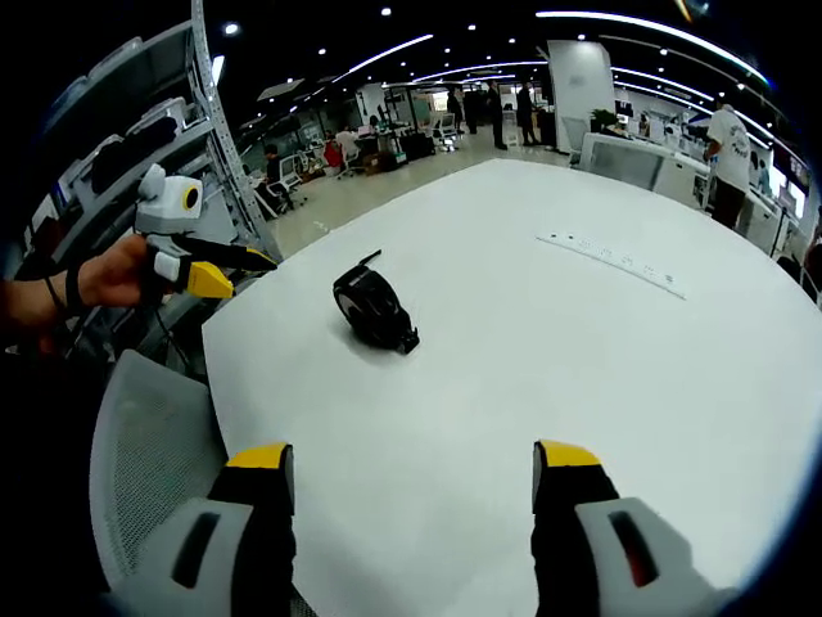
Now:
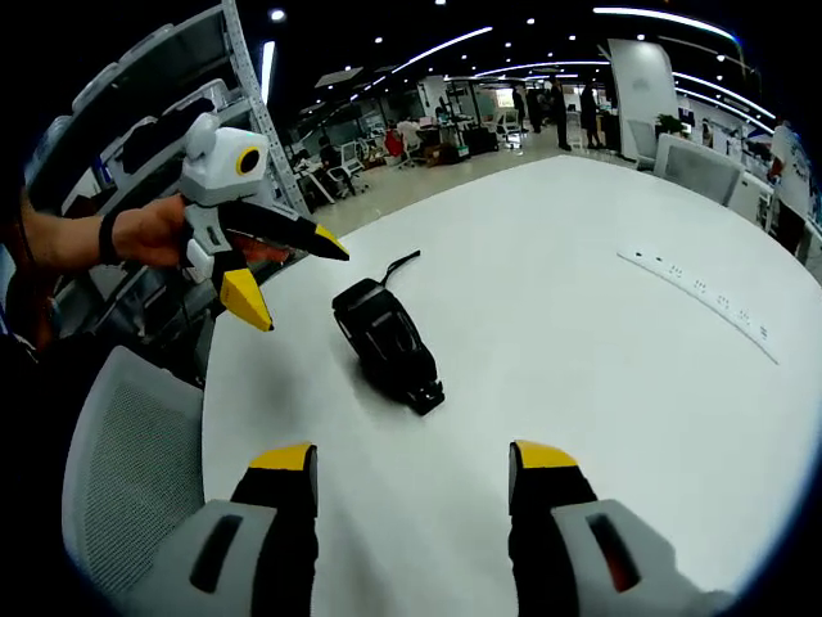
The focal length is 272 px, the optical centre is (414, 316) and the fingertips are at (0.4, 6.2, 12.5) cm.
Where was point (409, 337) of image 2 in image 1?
[393, 300]
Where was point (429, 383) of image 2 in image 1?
[407, 331]
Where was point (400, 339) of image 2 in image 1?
[388, 299]
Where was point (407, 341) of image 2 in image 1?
[392, 304]
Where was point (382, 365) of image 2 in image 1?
[376, 320]
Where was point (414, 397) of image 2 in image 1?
[400, 341]
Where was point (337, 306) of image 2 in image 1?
[339, 286]
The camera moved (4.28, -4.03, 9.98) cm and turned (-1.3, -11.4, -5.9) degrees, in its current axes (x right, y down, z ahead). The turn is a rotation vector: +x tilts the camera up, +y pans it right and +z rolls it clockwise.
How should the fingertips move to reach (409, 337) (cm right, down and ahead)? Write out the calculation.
Match in image 1: (393, 300)
Lens distortion: small
Corrected for the turn = (393, 300) rotated by (1.3, 11.4, 5.9) degrees = (449, 294)
Shift in y = 294 - 337 = -43 px
Pixels from centre = 294 - 316 = -22 px
Depth = (focal length * move down - pixels from centre * move ahead) / shift = (272 * (-4.03) - (-22) * 9.98) / (-43) = (-1096.16 - (-219.56)) / (-43) = -876.6 / (-43) = 20.4 cm
Right of the camera = (x - centre x) * depth / focal length = (409 - 414) * 20.4 / 272 = -0.4 cm
Down from the camera = (y - centre y) * depth / focal length = (337 - 316) * 20.4 / 272 = 1.6 cm
From the fingertips = (right, down, depth) - fingertips = (-0.4, 1.6, 20.4) - (0.4, 6.2, 12.5) = (-0.8, -4.6, 7.9) cm
Between the fingers? no
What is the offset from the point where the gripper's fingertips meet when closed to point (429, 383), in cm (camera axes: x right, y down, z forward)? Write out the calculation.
Match in image 1: (407, 331)
Lens distortion: small
Corrected for the turn = (407, 331) rotated by (1.3, 11.4, 5.9) degrees = (460, 327)
Shift in y = 327 - 383 = -56 px
Pixels from centre = 327 - 316 = 11 px
Depth = (focal length * move down - pixels from centre * move ahead) / shift = (272 * (-4.03) - 11 * 9.98) / (-56) = (-1096.16 - 109.78) / (-56) = -1205.94 / (-56) = 21.5 cm
Right of the camera = (x - centre x) * depth / focal length = (429 - 414) * 21.5 / 272 = 1.2 cm
Down from the camera = (y - centre y) * depth / focal length = (383 - 316) * 21.5 / 272 = 5.3 cm
From the fingertips = (right, down, depth) - fingertips = (1.2, 5.3, 21.5) - (0.4, 6.2, 12.5) = (0.8, -0.9, 9.0) cm
Between the fingers? no
